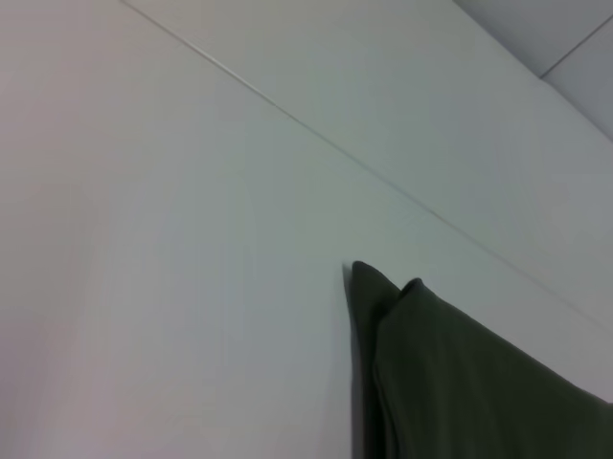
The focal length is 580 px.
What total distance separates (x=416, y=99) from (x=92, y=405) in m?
0.40

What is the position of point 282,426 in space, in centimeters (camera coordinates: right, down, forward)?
(-0.6, 6.6, 20.0)

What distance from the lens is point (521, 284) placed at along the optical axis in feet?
1.33

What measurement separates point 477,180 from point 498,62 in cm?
40.6

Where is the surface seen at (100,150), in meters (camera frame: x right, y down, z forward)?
(-0.076, -0.032, 0.223)

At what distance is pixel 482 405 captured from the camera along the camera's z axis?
0.28 metres

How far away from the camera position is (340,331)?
0.25 meters

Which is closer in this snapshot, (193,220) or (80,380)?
(80,380)

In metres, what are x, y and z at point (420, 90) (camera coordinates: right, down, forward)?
(0.107, -0.128, 0.522)

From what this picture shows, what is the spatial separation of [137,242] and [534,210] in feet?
1.36

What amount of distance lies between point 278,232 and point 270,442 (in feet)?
0.33

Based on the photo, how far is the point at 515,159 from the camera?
587 mm

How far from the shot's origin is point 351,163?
35.1 cm

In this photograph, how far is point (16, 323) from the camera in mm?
162

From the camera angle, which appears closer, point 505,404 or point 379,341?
point 379,341

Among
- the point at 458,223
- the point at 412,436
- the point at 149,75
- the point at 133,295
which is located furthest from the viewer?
the point at 458,223

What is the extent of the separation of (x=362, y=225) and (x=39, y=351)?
0.19m

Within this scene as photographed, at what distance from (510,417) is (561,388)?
6.9cm

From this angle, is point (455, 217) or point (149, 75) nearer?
point (149, 75)

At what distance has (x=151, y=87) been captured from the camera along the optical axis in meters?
0.27

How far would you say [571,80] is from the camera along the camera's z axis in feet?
3.16

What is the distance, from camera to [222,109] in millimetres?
296

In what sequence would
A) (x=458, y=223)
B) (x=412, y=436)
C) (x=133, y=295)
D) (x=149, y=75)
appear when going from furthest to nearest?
(x=458, y=223) → (x=149, y=75) → (x=412, y=436) → (x=133, y=295)
